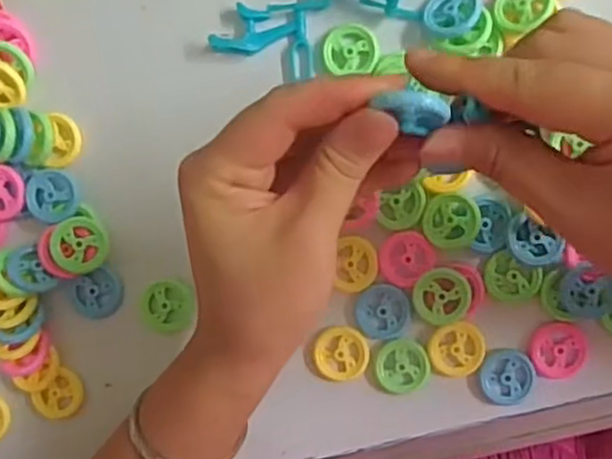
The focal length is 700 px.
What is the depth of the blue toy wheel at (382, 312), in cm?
36.9
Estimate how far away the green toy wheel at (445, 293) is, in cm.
36.4
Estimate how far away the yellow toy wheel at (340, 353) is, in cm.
37.3
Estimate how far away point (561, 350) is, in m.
0.363
